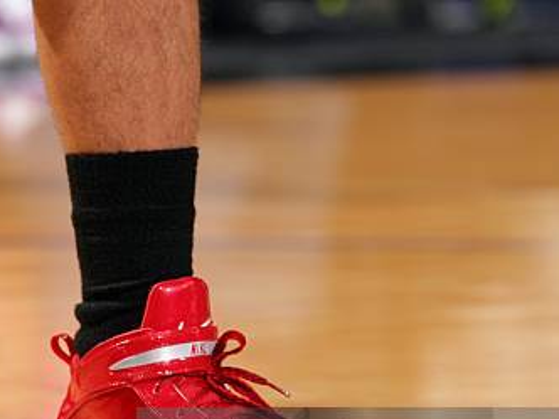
How far does the black athletic sock at 128,233 lie from the point of view of this shot?
3.28 m.

Which is closest to the camera between the spot at pixel 123,162 and the spot at pixel 536,376?
The spot at pixel 123,162.

Tell me the distance between the camera and the spot at pixel 494,371.
4.09 m.

what is distance of the red nike basketball shoe at 209,392 to the camera
3.25 m.

